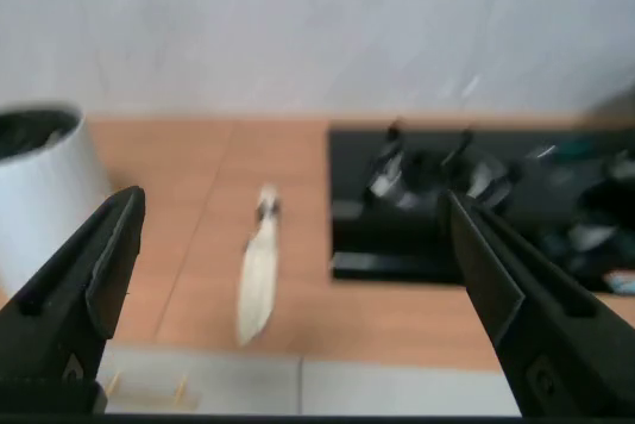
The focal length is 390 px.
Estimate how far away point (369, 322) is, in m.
0.440
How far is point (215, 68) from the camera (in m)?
0.834
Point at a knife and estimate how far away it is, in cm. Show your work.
Location: (257, 275)
Endpoints: (242, 263), (277, 266)
Span in the image = sqrt((277 - 242)^2 + (266 - 263)^2) = 35 px
Physical span ≈ 4.5 cm
Distance = focal length * physical span / span in the image = 390 * 4.5 / 35 = 50.1 cm
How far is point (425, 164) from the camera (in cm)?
64.4
